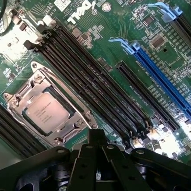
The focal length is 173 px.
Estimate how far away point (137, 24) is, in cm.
15.8
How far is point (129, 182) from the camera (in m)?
0.071
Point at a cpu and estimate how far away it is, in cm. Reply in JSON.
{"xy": [46, 113], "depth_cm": 19.9}
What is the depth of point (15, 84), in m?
0.203
